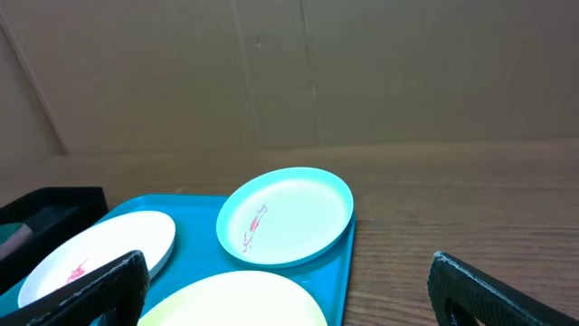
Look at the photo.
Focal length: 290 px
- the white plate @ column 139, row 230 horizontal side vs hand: left
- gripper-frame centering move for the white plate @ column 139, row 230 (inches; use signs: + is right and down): -8.8, 8.1
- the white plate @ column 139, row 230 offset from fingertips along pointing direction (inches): 11.2
